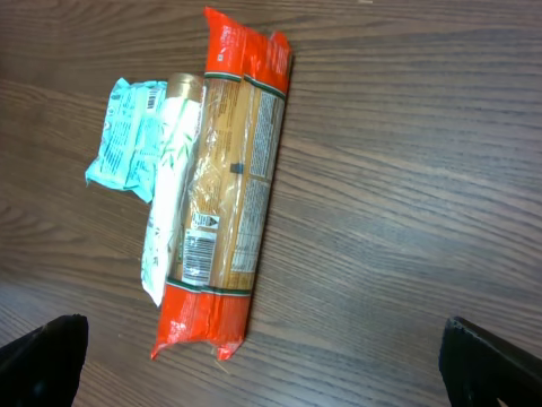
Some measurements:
Can you tell how far the surface at column 338, row 309 is from the camera? 31.2 cm
how far past the surface at column 538, row 20 is the surface at column 33, row 71, depth-wise 20.3 cm
Estimate depth: the surface at column 378, row 258. 30.6 cm
Camera distance of the surface at column 469, row 243? 28.5 cm
Taking depth into account, what's the distance between the surface at column 469, row 243 and the surface at column 538, row 20? 18.1 cm
